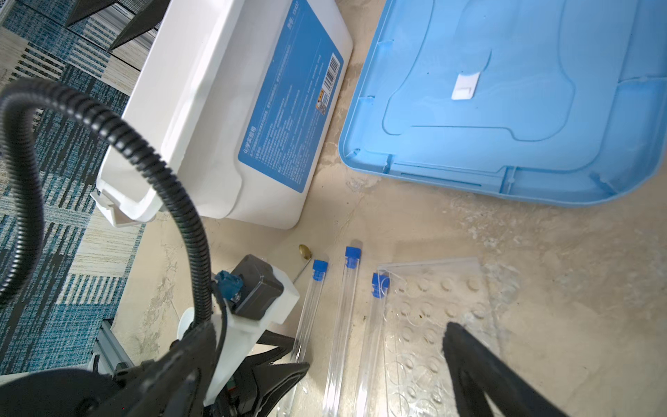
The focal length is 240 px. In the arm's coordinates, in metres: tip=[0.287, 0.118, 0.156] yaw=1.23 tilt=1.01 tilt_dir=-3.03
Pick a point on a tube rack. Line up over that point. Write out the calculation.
Tube rack: pixel (433, 300)
Spot straight below the gripper: (421, 324)
Offset right in the image ≈ 0.013 m
Offset up in the image ≈ 0.017 m
Image right, in the arm's axes = (cos(yaw), sin(yaw)) = (cos(1.23), sin(1.23)) = (0.334, 0.942)
Image up, in the arm's axes = (-sin(yaw), cos(yaw)) = (-0.942, 0.334)
Move = offset right × image right + offset up × image up = 0.013 × (0.334, 0.942) + 0.017 × (-0.942, 0.334) = (-0.012, 0.018) m
Goal = tip + move = (0.287, 0.118) + (-0.012, 0.018) = (0.275, 0.136) m
Length of the move = √((-0.012)² + 0.018²) = 0.022 m
Already lined up (within 0.02 m)? 0.022 ≥ 0.02, so no
